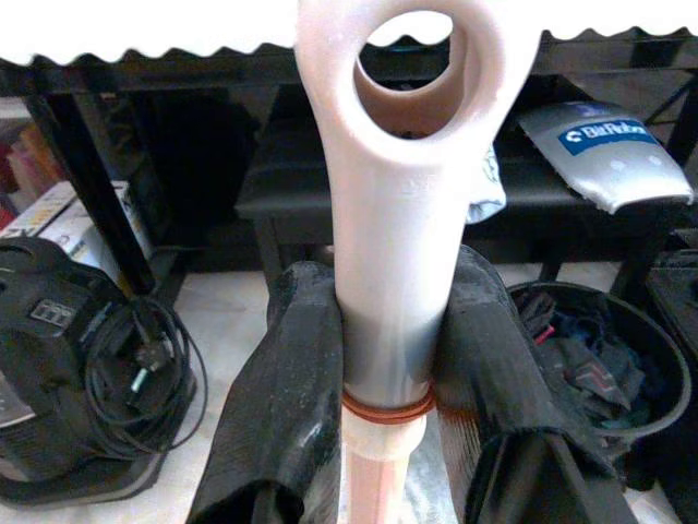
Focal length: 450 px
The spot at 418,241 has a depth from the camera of 66 millimetres.
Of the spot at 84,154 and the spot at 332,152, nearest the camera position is the spot at 332,152.
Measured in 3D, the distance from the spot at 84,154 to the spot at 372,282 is 893 millimetres.
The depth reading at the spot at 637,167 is 621 millimetres.
